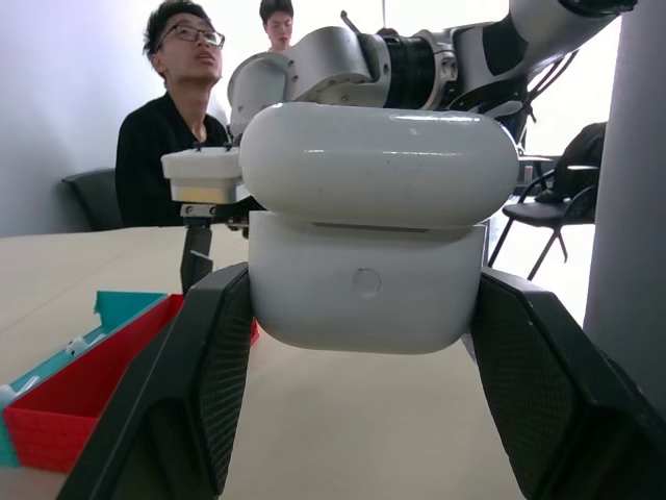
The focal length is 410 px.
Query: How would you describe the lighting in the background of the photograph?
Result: The background is very brightly lit, with some areas appearing washed out.
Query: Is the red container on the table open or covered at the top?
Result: The red container is open at the top.
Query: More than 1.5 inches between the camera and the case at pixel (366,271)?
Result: Yep
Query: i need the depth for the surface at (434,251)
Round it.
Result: It's 3 inches away.
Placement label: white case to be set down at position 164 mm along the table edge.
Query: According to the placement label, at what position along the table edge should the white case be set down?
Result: The label states that the white case should be set down at 164 mm.
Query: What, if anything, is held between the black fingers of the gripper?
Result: The gripper is holding a glossy white case with rounded edges.
